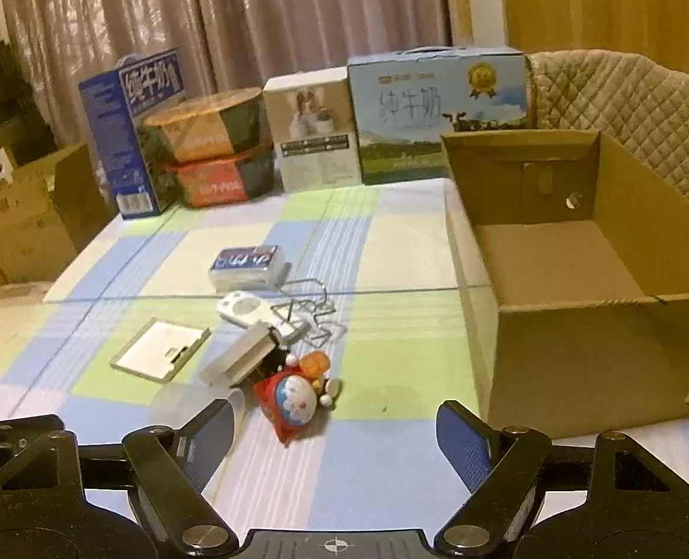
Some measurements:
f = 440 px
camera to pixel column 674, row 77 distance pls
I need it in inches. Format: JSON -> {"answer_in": 23.9}
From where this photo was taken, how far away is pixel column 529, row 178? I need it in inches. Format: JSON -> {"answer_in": 19.9}
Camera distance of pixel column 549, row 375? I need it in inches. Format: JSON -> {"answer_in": 9.9}
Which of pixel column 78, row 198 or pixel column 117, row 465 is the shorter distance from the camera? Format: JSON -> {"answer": "pixel column 117, row 465"}
